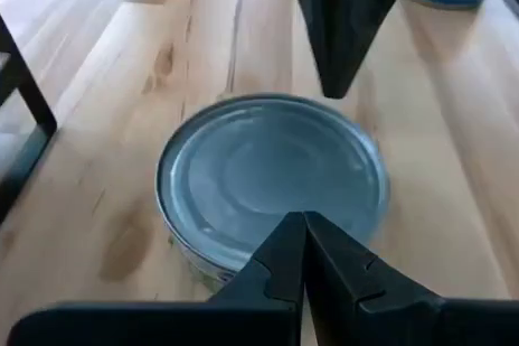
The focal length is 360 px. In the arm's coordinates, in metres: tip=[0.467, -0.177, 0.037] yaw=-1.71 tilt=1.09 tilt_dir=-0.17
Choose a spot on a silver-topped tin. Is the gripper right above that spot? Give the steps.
Silver-topped tin: at (266, 157)
Going straight down, the gripper lands at: (294, 286)
Offset right in the image ≈ -0.012 m
Offset up in the image ≈ 0.037 m
Image right, in the arm's axes = (cos(yaw), sin(yaw)) = (cos(-1.71), sin(-1.71)) = (-0.139, -0.990)
Image up, in the arm's axes = (-sin(yaw), cos(yaw)) = (0.990, -0.139)
Move = offset right · image right + offset up · image up = -0.012 · (-0.139, -0.990) + 0.037 · (0.990, -0.139) = (0.038, 0.007) m
Target = tip + move = (0.467, -0.177) + (0.038, 0.007) = (0.505, -0.170) m
Distance to move = √(0.038² + 0.007²) = 0.039 m
Lined up (within 0.02 m)? 0.039 ≥ 0.02, so no
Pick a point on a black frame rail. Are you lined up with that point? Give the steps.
Black frame rail: at (10, 78)
Going straight down, the gripper lands at: (294, 286)
Offset right in the image ≈ -0.123 m
Offset up in the image ≈ 0.074 m
Image right, in the arm's axes = (cos(yaw), sin(yaw)) = (cos(-1.71), sin(-1.71)) = (-0.139, -0.990)
Image up, in the arm's axes = (-sin(yaw), cos(yaw)) = (0.990, -0.139)
Move = offset right · image right + offset up · image up = -0.123 · (-0.139, -0.990) + 0.074 · (0.990, -0.139) = (0.090, 0.111) m
Target = tip + move = (0.467, -0.177) + (0.090, 0.111) = (0.557, -0.066) m
Distance to move = √(0.090² + 0.111²) = 0.143 m
Lined up (within 0.02 m)? 0.143 ≥ 0.02, so no
